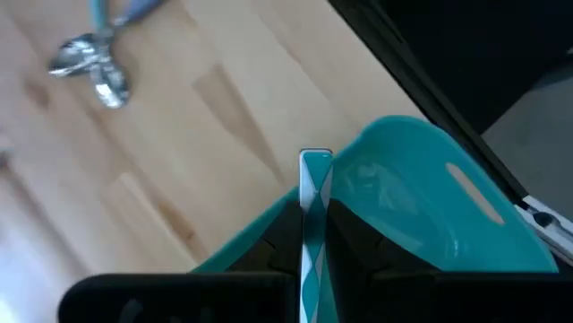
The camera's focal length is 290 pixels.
Comparing how far the spot at [477, 208] and the spot at [337, 206] are from the camera, the farther is the spot at [477, 208].
Looking through the camera, the green bin at [421, 206] is about 22.0 cm away.
The camera is separated from the spot at [280, 48] by 23.3 cm.
As far as I can tell, the spot at [155, 240] is 25.0 cm from the camera.
The vector from the spot at [280, 48] to the green bin at [421, 206] has a length of 16.6 cm.
The camera depth at the spot at [133, 182] is 25.1 cm.
